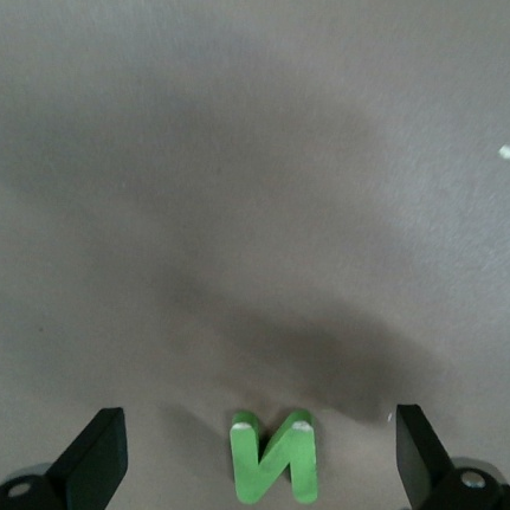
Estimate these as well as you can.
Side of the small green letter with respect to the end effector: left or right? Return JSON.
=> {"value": "right"}
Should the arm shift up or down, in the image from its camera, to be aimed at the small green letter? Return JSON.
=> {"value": "down"}
